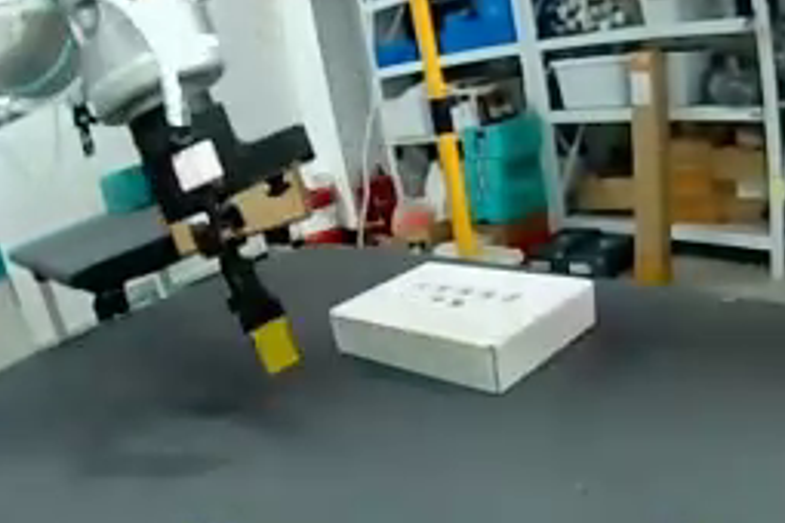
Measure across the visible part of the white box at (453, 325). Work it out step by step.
Physical size: about 21.5 cm
Opposite edges: (334, 311), (569, 339)
Size in pixels = sqrt((569 - 334)^2 + (339 - 311)^2) = 237 px
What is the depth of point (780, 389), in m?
0.423
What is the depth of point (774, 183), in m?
2.329
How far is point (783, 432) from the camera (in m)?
0.376
